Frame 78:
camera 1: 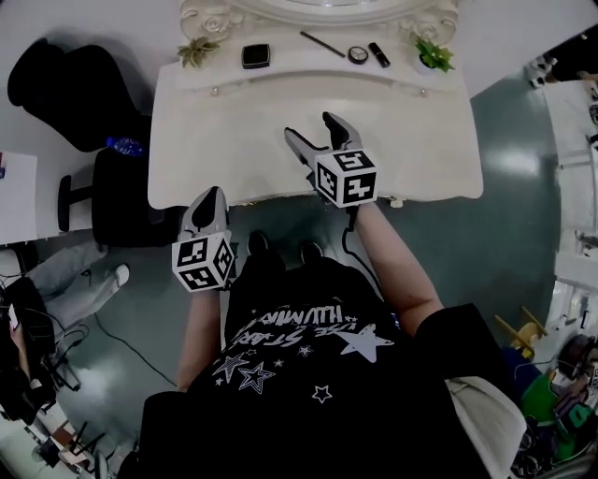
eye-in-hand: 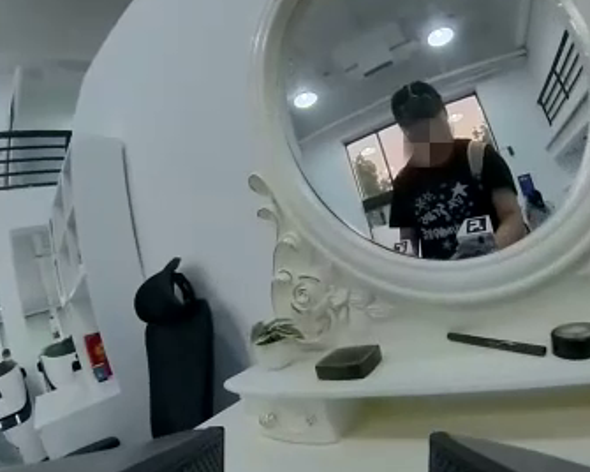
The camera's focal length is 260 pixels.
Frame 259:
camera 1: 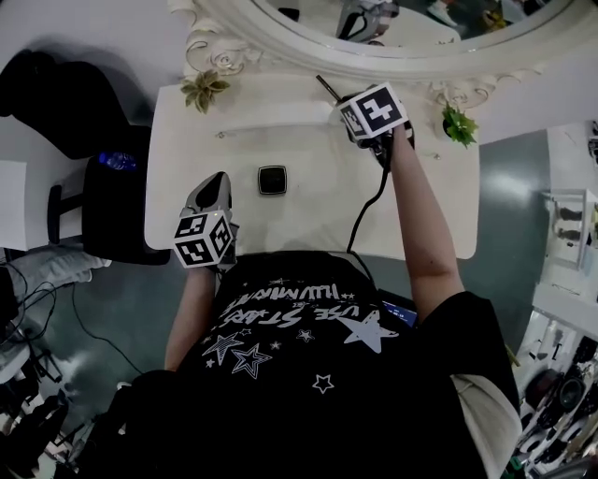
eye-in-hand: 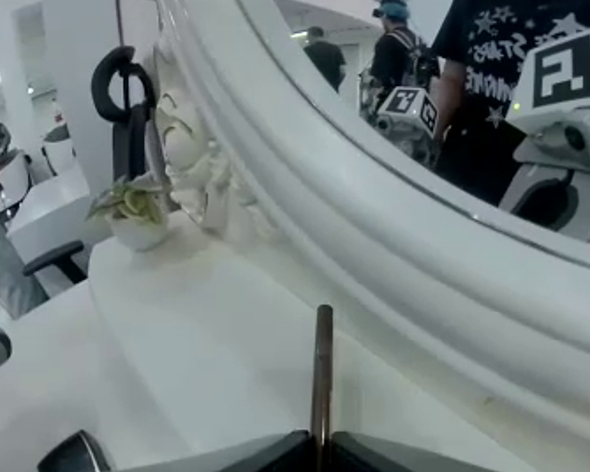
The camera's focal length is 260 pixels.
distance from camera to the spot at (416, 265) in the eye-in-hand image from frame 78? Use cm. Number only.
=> 30.5
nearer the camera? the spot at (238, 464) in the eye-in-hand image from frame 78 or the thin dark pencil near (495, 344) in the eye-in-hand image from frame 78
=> thin dark pencil near (495, 344) in the eye-in-hand image from frame 78
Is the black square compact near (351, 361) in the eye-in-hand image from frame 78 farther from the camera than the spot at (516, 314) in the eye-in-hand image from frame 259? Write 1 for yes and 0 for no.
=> 1
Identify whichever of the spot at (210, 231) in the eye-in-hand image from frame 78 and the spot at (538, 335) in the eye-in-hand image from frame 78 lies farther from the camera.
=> spot at (210, 231) in the eye-in-hand image from frame 78
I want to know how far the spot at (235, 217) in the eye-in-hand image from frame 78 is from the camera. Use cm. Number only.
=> 66.5
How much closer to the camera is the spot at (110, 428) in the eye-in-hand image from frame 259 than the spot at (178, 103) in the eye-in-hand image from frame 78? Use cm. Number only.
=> 65.3
